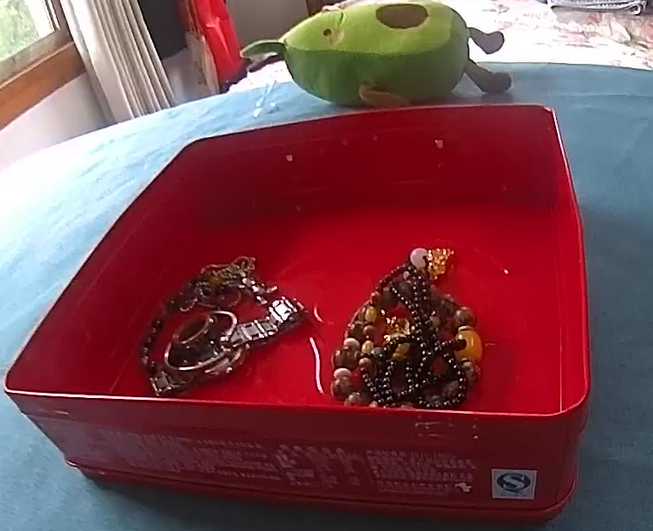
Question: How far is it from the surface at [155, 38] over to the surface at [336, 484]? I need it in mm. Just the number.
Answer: 2343

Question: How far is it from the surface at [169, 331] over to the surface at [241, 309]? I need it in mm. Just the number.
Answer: 49

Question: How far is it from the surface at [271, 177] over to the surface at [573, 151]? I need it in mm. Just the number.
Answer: 227

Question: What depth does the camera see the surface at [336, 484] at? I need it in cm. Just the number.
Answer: 18.3

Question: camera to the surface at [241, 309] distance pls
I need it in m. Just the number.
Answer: 0.317

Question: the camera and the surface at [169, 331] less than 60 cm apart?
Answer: yes

